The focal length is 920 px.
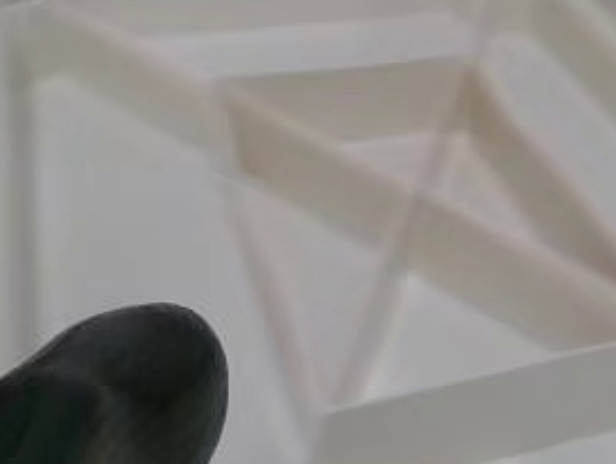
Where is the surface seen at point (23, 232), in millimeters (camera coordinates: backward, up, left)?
(-270, 0, 80)

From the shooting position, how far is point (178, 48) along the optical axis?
364 millimetres

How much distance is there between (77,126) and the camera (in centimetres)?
32.5

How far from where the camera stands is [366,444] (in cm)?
20.9

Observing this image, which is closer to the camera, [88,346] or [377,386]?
[88,346]

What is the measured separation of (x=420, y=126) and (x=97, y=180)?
4.37 inches

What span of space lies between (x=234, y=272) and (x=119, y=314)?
166mm

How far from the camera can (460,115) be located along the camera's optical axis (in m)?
0.328

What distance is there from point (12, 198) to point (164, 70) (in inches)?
3.53

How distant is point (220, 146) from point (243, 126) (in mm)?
14

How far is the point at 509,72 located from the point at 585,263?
0.120 m

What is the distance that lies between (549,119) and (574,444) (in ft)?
0.487

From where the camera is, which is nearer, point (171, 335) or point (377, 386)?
point (171, 335)

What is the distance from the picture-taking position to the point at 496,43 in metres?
0.393

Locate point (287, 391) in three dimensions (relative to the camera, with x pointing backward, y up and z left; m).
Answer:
(-0.222, -0.039, 0.005)

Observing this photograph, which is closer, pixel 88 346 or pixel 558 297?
pixel 88 346

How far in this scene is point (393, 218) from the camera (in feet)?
0.908

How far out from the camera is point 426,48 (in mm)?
367

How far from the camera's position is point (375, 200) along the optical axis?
0.284 meters

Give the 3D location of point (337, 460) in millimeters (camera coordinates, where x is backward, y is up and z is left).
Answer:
(-207, -52, -7)

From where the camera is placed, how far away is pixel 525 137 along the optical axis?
306mm
